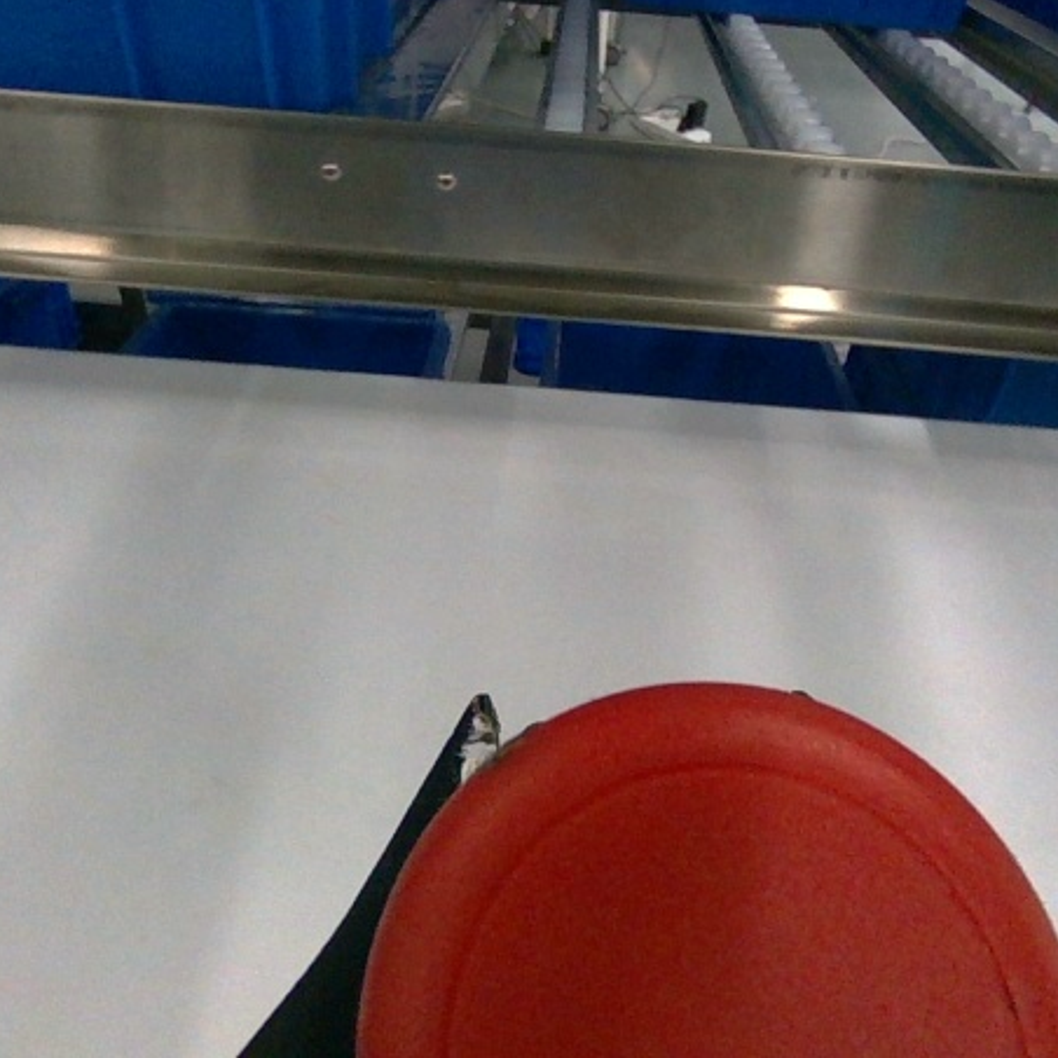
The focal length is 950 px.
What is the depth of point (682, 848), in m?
0.07
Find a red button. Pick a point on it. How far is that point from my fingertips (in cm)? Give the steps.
Where the fingertips would meet: at (645, 724), depth: about 10.0 cm
Red button: at (722, 918), depth: about 7.1 cm
Ahead = object depth - fingertip depth = 7.1 - 10.0 = -2.9 cm
Right of the fingertips: about 0.3 cm
Down from the fingertips: about 0.8 cm
Straight-line distance = sqrt(ahead^2 + right^2 + down^2) = sqrt((-2.9)^2 + 0.3^2 + 0.8^2) = 3.0 cm
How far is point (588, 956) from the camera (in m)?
0.07
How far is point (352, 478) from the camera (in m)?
0.53
